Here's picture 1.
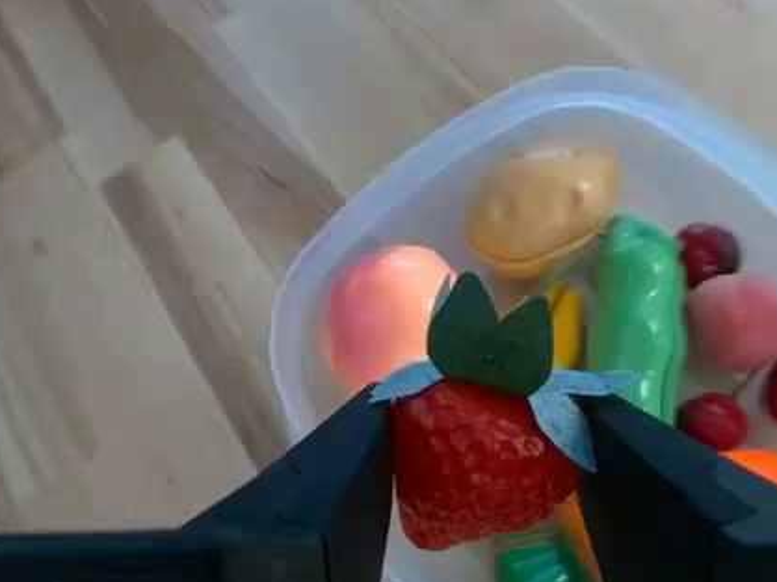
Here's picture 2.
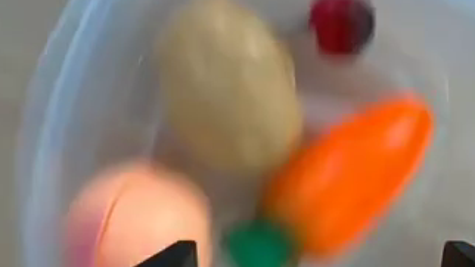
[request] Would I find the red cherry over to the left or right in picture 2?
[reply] right
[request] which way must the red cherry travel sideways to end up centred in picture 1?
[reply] left
